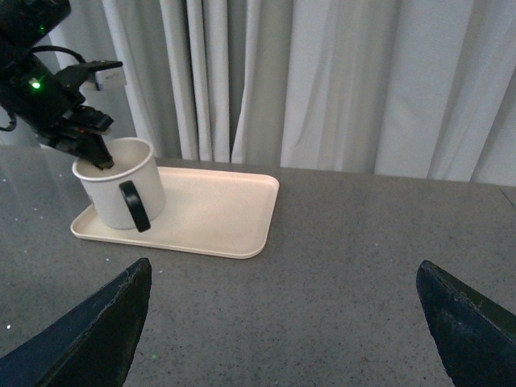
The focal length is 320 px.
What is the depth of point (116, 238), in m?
0.48
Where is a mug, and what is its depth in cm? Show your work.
Position in the image: (126, 193)
Edge pixels: (93, 204), (156, 169)
Size in the image = √((156 − 93)² + (204 − 169)²) = 72 px
Real size ≈ 10.0 cm
Distance = focal length × real size ÷ size in the image = 320 × 10.0 ÷ 72 = 44.4 cm
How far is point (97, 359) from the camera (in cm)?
7.1
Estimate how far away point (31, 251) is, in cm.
46.2
